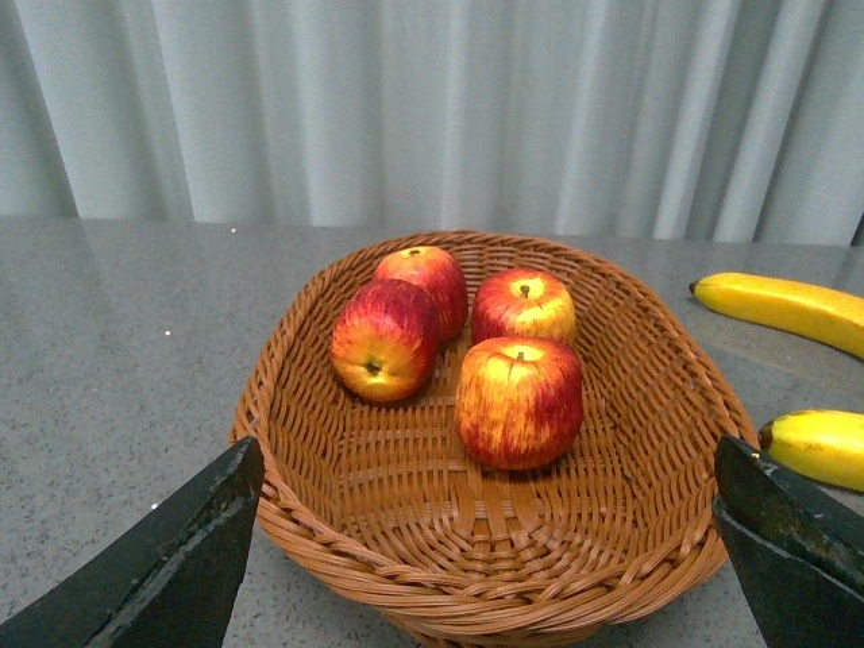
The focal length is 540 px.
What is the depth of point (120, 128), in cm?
63.8
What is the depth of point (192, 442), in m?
0.32
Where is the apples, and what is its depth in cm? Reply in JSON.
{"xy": [520, 401], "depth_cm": 25.6}
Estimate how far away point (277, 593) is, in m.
0.24
